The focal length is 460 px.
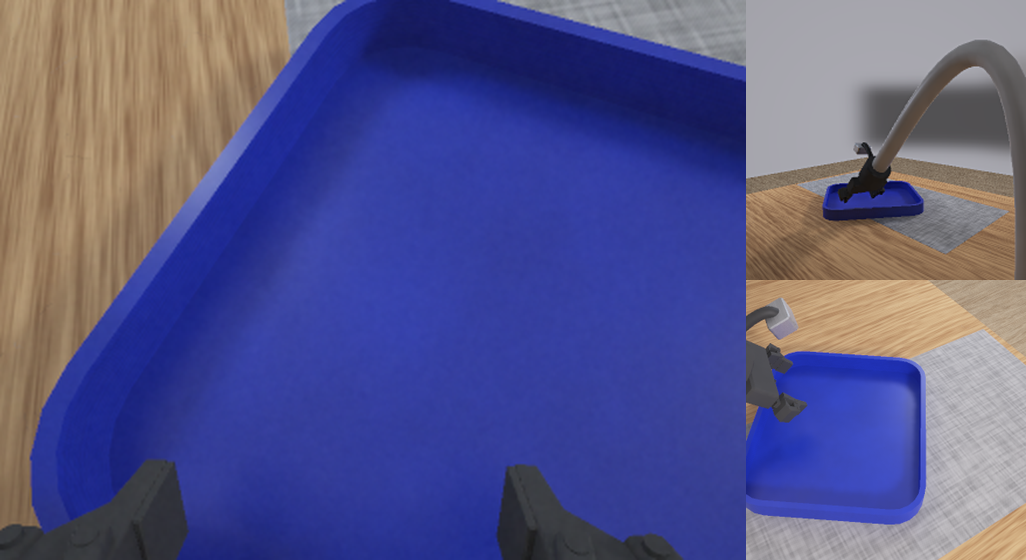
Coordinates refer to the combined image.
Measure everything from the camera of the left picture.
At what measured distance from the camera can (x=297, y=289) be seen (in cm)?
18.2

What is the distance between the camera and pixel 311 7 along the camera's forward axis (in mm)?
251

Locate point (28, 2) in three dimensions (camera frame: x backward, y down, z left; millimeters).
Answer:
(-266, -161, 200)

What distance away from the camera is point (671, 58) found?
183mm

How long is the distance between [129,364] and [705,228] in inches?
8.92

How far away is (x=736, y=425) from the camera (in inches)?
6.05

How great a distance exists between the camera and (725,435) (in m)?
0.153

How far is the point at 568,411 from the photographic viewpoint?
0.158 metres

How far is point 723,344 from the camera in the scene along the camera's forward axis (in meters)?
0.164

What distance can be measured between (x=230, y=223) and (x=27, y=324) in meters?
0.093

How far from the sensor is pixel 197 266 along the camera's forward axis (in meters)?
0.179

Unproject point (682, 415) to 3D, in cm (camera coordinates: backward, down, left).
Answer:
(-15.6, 4.6, -10.6)
